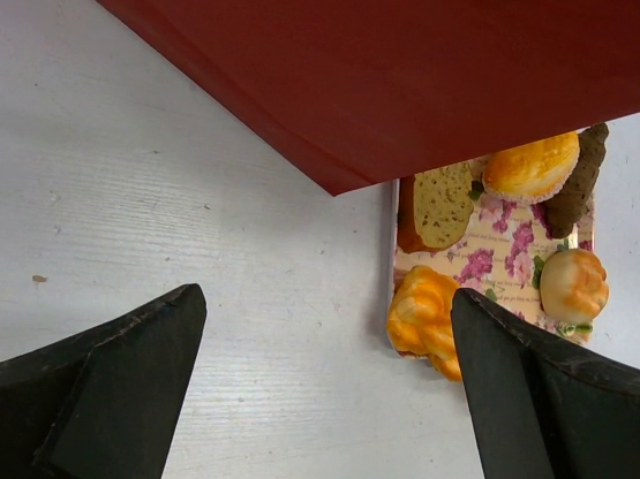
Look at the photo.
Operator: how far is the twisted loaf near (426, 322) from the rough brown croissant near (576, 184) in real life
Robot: 22.5 centimeters.
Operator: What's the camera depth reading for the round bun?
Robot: 46.1 centimeters.
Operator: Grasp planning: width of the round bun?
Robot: 7.0 centimeters.
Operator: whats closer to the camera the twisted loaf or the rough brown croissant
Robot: The twisted loaf.
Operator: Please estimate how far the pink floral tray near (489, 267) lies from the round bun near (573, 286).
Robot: 9.4 centimeters.
